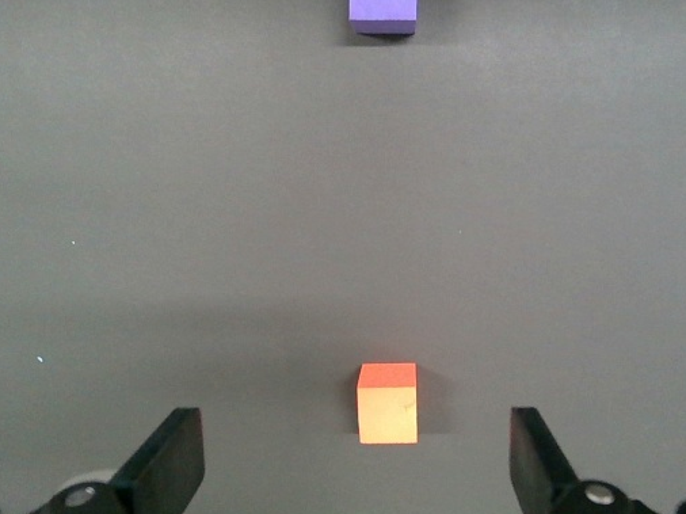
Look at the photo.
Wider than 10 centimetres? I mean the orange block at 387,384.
no
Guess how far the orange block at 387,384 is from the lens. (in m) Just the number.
0.544
